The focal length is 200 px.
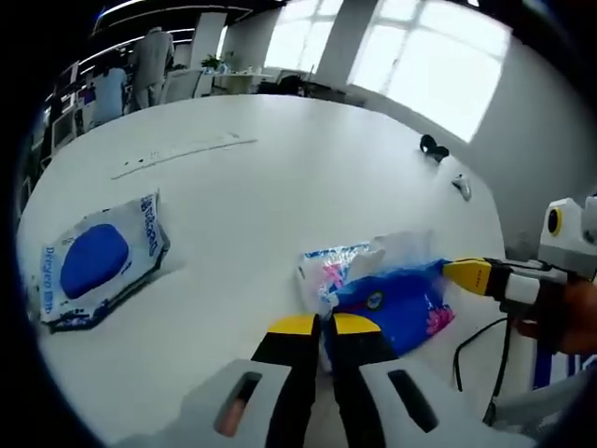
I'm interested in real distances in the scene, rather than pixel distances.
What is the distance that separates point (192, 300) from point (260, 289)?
2.34 inches

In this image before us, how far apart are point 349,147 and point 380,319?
0.425 meters

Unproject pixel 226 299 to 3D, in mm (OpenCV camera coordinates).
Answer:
(-72, 55, 140)

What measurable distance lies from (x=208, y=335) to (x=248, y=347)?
3.2 cm

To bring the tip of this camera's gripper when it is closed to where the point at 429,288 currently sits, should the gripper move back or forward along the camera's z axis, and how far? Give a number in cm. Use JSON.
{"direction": "forward", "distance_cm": 2.1}

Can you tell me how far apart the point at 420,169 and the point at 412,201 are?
25.7 centimetres

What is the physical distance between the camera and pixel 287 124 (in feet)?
1.547

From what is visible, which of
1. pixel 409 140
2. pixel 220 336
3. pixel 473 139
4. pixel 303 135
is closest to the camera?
pixel 220 336

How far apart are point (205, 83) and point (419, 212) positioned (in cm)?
510.8

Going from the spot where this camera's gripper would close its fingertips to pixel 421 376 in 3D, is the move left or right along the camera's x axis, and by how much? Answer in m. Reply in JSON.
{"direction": "right", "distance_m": 0.039}

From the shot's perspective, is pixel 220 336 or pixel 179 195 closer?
pixel 220 336

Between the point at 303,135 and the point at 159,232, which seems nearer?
the point at 159,232

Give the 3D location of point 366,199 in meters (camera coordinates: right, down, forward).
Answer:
(0.078, -0.048, 0.300)

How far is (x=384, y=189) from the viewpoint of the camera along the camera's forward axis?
344mm

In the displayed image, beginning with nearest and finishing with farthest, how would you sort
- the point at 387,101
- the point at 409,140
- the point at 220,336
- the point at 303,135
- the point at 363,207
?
the point at 220,336 → the point at 363,207 → the point at 303,135 → the point at 409,140 → the point at 387,101

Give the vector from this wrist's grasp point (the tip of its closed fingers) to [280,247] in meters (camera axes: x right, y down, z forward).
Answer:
(-0.033, -0.033, 0.068)

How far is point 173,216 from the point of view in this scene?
17.7 cm

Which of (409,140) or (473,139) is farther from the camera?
(473,139)

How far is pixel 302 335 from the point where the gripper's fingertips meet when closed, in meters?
0.040

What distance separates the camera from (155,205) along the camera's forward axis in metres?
0.152

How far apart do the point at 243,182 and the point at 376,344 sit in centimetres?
24.4

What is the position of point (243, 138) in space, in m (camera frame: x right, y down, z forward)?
(-0.147, -0.184, 0.350)

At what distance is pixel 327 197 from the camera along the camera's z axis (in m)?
0.273

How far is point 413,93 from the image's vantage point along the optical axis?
5.583 ft

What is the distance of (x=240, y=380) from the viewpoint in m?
0.048

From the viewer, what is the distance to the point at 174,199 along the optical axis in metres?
0.194

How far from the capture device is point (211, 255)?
163mm
